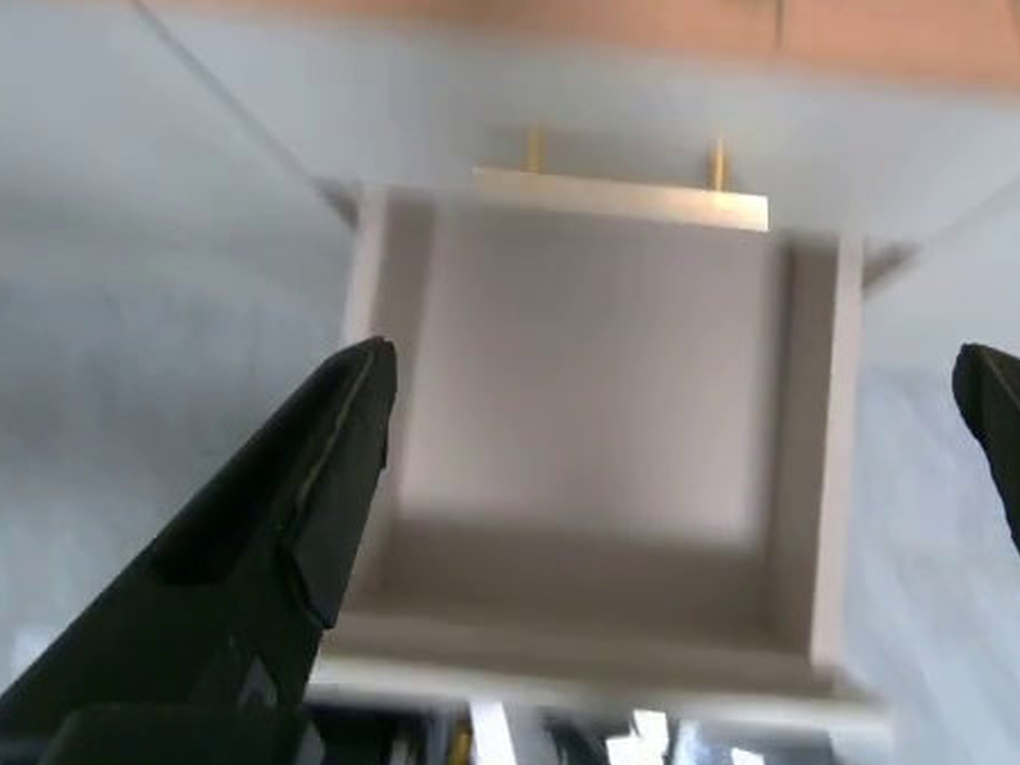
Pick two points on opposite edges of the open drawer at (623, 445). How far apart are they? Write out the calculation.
True size ≈ 30.2 cm
Edges: (600, 711), (646, 187)
Size in pixels = √((646 − 600)² + (711 − 187)²) = 526 px
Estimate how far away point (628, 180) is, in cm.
39.8
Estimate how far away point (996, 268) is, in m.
0.525
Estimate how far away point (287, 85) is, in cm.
31.1
